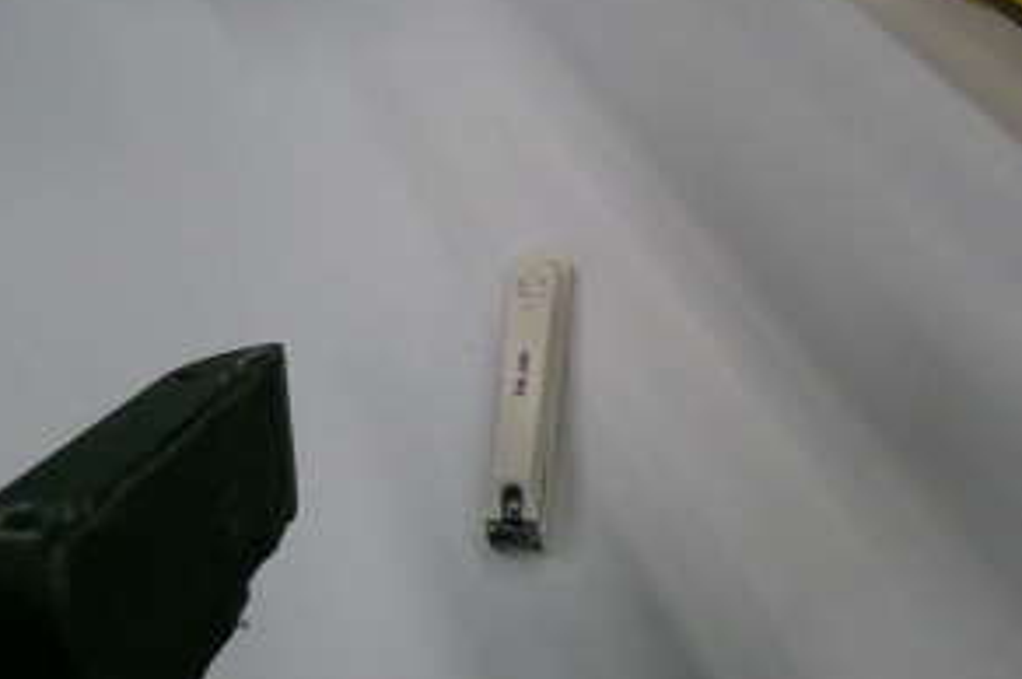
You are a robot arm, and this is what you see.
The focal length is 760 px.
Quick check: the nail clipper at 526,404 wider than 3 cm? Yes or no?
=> No.
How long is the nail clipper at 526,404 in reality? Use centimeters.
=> 6.7
